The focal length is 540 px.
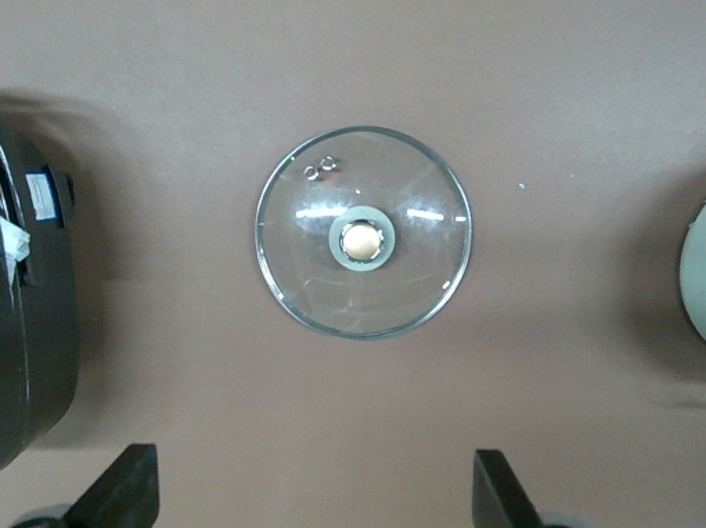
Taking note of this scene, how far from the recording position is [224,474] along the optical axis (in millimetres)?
653

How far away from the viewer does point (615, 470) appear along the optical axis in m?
0.65

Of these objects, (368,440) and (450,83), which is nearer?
(450,83)

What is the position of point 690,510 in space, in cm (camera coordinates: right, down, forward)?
(42.0, 30.8, 65.8)

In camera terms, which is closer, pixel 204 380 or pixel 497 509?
pixel 497 509

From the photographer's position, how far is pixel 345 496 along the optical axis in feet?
2.15

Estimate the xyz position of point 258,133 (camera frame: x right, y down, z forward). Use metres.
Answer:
(-0.104, -0.143, 0.589)

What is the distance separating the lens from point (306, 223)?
604mm

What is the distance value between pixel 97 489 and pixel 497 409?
1.906 feet

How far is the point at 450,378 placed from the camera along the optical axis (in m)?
0.63

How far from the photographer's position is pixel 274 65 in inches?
22.75

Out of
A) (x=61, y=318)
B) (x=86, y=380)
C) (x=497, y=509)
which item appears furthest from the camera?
(x=86, y=380)

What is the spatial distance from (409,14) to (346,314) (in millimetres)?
333

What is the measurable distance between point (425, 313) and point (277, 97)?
29.1cm

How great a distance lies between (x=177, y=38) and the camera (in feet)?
1.88

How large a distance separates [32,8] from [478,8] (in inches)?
18.60

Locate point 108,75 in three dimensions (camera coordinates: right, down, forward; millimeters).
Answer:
(-265, -204, 579)

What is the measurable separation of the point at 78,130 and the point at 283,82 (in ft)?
0.76

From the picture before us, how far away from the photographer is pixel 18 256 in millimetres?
466

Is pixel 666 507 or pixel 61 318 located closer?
pixel 61 318

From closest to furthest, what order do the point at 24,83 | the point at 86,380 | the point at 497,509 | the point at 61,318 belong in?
the point at 497,509 < the point at 61,318 < the point at 24,83 < the point at 86,380

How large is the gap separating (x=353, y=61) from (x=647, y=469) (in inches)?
23.46

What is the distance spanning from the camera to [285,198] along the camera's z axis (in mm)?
600
